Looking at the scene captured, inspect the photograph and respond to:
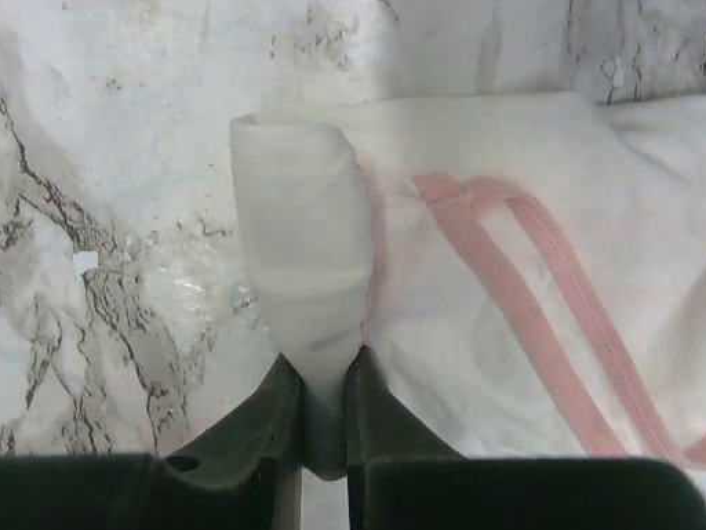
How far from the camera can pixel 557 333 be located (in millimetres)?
148

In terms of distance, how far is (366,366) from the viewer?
0.409 feet

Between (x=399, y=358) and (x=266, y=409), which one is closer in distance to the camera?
(x=266, y=409)

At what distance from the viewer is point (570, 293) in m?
0.146

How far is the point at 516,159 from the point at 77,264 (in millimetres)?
119

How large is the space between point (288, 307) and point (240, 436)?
42 mm

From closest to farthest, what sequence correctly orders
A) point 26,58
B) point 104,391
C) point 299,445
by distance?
point 299,445 → point 26,58 → point 104,391

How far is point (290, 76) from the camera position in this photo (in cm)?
13.7

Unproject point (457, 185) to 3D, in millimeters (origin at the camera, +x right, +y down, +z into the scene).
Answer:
(27, -20, 139)

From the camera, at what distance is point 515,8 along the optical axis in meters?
0.136

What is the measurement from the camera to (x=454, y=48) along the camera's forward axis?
0.137 m

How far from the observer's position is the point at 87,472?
0.033 metres

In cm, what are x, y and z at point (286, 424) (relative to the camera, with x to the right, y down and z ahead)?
(-1.1, 2.7, 9.1)

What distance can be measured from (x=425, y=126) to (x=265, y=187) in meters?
0.046

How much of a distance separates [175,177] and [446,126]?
0.231 ft

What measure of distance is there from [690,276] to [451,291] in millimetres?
67

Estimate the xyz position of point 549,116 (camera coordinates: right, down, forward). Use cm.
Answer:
(5.0, -3.7, 13.8)

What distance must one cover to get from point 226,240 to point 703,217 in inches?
5.04

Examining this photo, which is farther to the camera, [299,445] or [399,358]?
[399,358]

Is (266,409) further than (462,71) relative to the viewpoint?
No

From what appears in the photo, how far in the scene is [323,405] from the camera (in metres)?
0.108

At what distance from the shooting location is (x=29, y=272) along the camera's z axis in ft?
0.474

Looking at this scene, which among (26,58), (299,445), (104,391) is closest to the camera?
(299,445)
